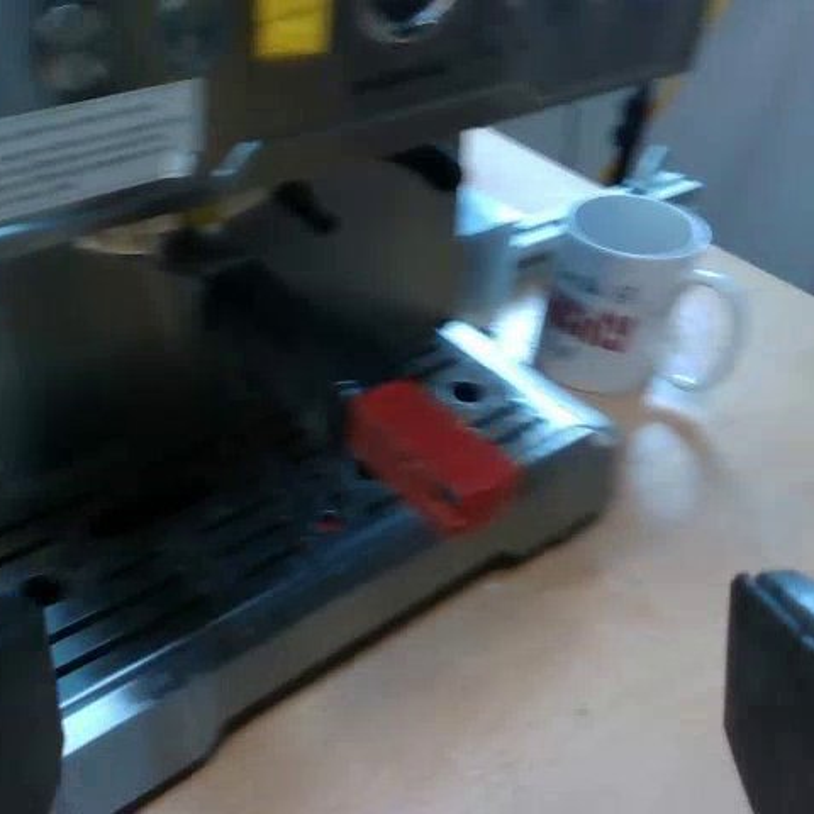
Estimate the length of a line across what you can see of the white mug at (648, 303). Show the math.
Real span ≈ 11.4 cm
Endpoints: (631, 391), (668, 203)
Span in pixels = √((668 - 631)² + (391 - 203)²) = 192 px
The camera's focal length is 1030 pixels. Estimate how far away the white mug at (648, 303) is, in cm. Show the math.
Distance from the camera = focal length × real span / span in pixels = 1030 × 11.4 / 192 = 61.2 cm
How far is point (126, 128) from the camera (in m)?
0.26
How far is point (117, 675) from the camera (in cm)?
36.8
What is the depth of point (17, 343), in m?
0.40
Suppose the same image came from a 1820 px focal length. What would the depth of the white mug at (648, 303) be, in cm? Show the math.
Distance from the camera = focal length × real span / span in pixels = 1820 × 11.4 / 192 = 108.1 cm
